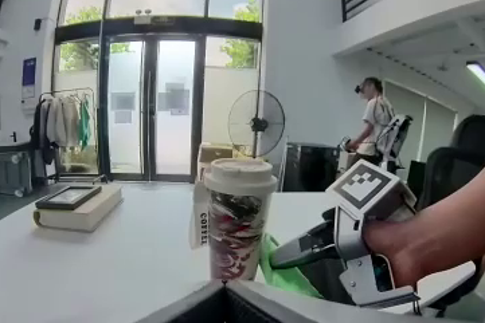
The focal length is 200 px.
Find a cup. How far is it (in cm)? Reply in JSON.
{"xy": [237, 221], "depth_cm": 22.6}
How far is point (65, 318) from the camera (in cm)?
19.4
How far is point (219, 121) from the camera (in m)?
3.271
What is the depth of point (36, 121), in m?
2.372
